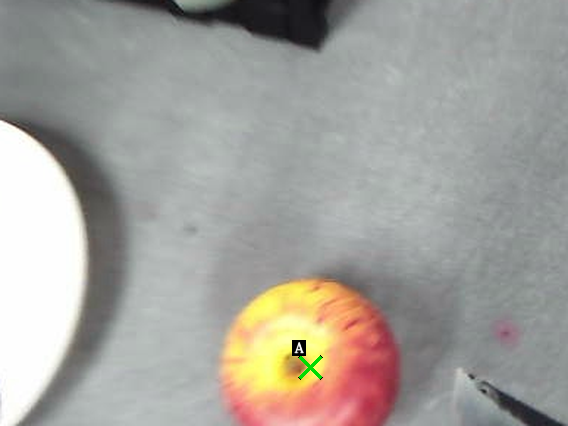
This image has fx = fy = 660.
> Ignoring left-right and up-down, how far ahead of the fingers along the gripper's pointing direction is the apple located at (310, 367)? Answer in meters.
The apple located at (310, 367) is 0.105 m ahead.
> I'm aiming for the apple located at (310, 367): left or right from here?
It's right for the apple located at (310, 367).
